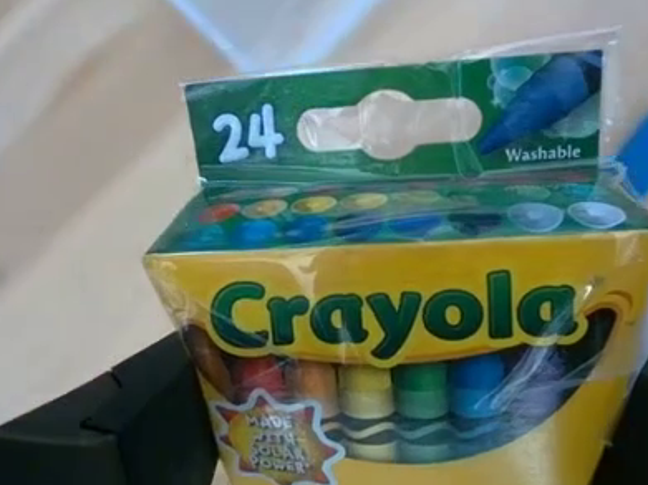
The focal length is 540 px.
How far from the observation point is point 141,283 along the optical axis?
262mm

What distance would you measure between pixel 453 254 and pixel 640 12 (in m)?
0.237

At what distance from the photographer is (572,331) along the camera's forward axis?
71 mm

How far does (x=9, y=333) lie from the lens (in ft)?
0.882

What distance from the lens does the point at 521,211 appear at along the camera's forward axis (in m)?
0.076

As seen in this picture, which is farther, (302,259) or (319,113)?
(319,113)

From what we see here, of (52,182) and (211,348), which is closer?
(211,348)

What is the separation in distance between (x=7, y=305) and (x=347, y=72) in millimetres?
245

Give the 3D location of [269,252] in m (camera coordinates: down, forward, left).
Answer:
(0.001, 0.075, 0.007)

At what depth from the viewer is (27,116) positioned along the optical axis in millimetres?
267

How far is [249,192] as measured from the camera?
9.5 cm

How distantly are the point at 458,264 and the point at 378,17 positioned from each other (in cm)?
21.0

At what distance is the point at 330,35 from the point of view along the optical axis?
24.7 centimetres

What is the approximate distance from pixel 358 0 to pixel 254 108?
175mm

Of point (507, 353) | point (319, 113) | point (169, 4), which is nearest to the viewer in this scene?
point (507, 353)

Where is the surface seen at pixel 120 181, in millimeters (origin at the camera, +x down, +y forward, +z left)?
(-30, 263, 98)

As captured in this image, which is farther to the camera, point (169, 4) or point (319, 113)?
point (169, 4)

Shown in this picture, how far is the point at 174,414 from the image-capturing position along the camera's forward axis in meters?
0.076

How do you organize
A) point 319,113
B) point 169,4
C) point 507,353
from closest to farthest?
point 507,353 → point 319,113 → point 169,4

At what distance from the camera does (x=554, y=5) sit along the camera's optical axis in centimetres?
24.3

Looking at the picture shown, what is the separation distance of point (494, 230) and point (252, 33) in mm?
211

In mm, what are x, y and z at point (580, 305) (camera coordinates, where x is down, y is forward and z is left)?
(8, 70, -34)

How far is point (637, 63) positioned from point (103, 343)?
0.284 m
